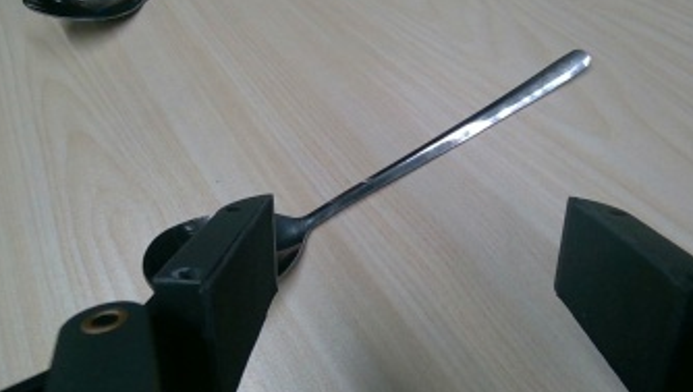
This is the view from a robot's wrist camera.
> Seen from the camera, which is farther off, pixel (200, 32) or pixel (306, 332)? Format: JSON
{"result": "pixel (200, 32)"}
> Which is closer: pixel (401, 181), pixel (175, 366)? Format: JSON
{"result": "pixel (175, 366)"}
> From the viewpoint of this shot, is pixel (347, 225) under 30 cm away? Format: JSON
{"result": true}
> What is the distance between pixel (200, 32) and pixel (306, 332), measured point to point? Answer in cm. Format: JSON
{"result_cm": 16}
